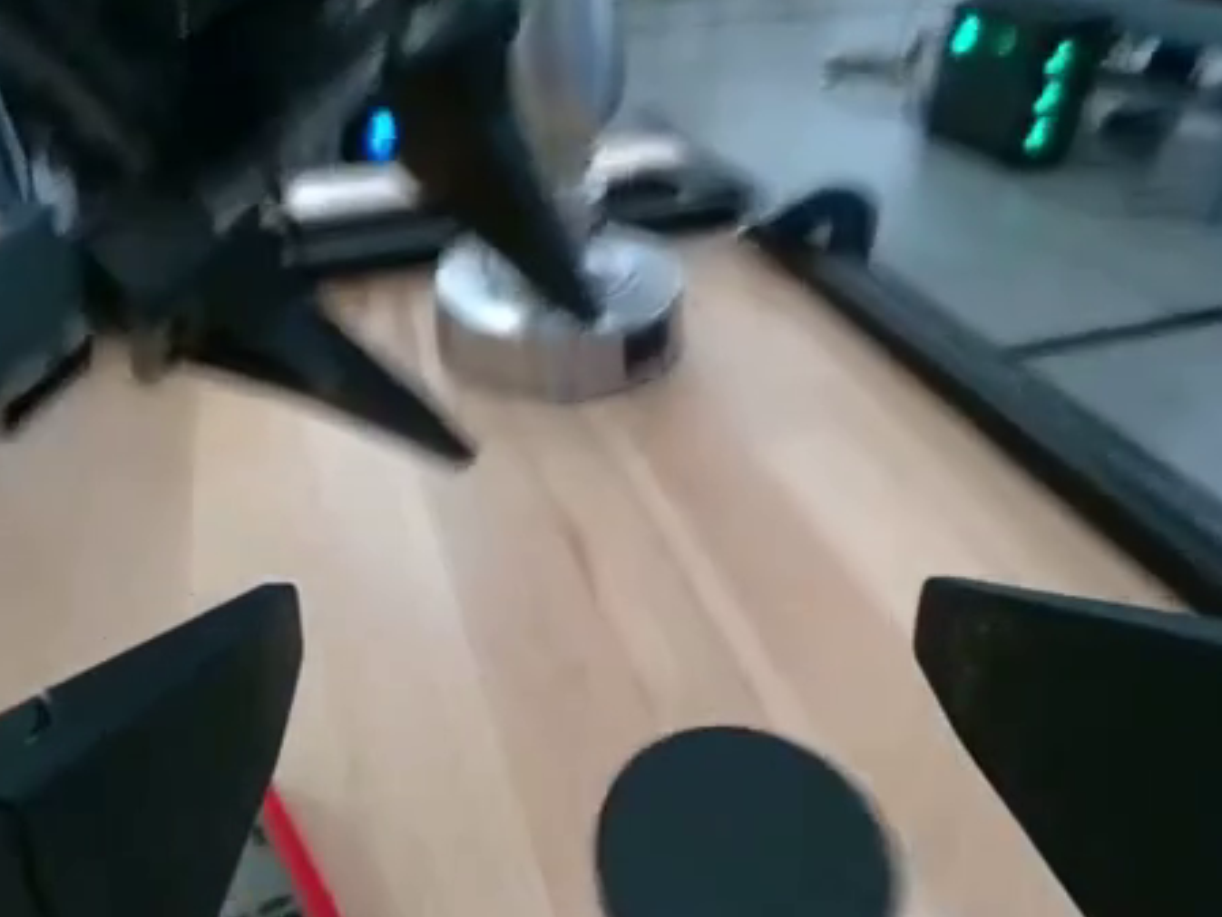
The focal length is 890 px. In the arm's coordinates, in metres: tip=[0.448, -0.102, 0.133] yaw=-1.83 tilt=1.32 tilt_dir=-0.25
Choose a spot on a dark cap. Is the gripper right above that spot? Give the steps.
Dark cap: at (741, 844)
Going straight down, the gripper lands at: (617, 848)
Gap right in the picture ≈ 0.019 m
Gap up in the picture ≈ 0.001 m
Picture right, in the arm's axes = (cos(yaw), sin(yaw)) = (cos(-1.83), sin(-1.83)) = (-0.256, -0.967)
Picture up, in the arm's axes = (-sin(yaw), cos(yaw)) = (0.967, -0.256)
Move = gap right × picture right + gap up × picture up = 0.019 × (-0.256, -0.967) + 0.001 × (0.967, -0.256) = (-0.004, -0.019) m
Goal = tip + move = (0.448, -0.102) + (-0.004, -0.019) = (0.444, -0.121) m
Distance to move = √((-0.004)² + (-0.019)²) = 0.019 m
Lined up (within 0.02 m)? 0.019 < 0.02, so yes
